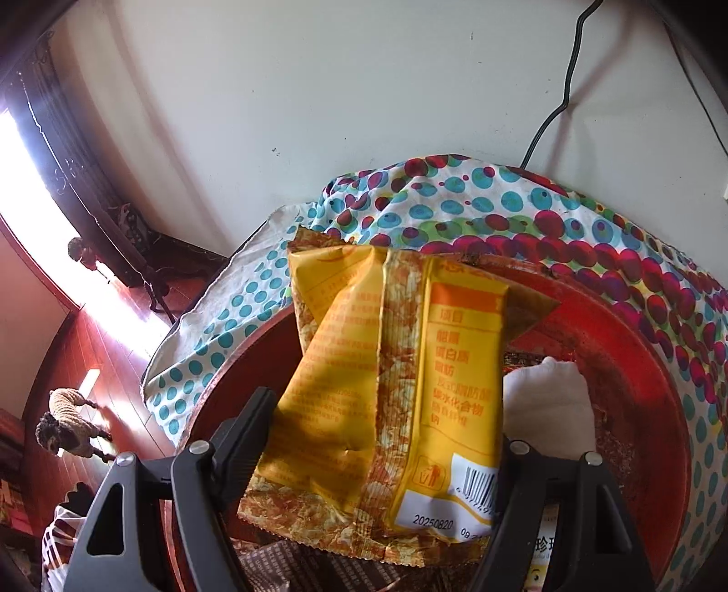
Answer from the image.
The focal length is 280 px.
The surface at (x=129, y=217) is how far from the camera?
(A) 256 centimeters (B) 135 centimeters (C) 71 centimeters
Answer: B
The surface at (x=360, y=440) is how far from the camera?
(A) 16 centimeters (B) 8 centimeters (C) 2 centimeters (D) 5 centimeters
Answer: B
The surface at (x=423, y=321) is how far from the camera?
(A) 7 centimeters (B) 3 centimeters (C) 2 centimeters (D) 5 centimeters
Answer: A
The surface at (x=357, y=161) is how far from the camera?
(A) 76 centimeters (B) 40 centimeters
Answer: B
